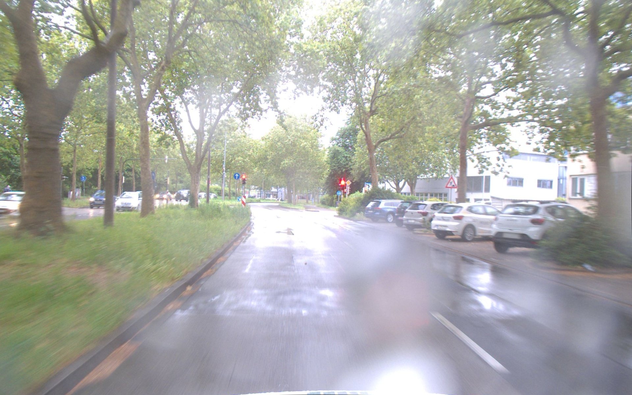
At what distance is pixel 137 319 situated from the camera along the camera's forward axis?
231 inches

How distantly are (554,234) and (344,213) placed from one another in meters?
31.7

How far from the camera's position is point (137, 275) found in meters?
6.87

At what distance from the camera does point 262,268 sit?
10.6m

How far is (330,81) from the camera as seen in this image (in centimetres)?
3507

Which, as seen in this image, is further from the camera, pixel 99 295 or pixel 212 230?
pixel 212 230

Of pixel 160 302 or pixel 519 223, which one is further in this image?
pixel 519 223

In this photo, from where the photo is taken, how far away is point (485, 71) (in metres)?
19.8

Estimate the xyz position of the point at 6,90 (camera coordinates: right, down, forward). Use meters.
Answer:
(-21.81, -6.83, 36.81)

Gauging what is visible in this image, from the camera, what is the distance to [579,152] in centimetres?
1928

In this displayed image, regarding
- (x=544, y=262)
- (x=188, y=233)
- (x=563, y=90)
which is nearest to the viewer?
(x=544, y=262)

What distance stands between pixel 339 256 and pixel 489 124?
15.1 m

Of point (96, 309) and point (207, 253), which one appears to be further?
point (207, 253)

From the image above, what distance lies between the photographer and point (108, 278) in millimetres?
7079

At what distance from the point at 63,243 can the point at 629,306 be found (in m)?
9.81

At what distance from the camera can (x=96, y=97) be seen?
36204 mm

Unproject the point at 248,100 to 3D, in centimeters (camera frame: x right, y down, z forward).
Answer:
(-522, -638, 3808)

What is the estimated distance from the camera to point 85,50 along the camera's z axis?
11477 millimetres

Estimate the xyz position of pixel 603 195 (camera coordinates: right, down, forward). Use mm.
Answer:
(7097, 25, 13358)

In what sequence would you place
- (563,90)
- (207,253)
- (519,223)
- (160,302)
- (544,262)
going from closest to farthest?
(160,302) < (207,253) < (544,262) < (519,223) < (563,90)

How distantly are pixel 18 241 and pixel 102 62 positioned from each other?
13.9 ft

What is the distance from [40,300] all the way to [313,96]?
3748cm

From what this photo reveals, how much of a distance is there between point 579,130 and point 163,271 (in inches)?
647
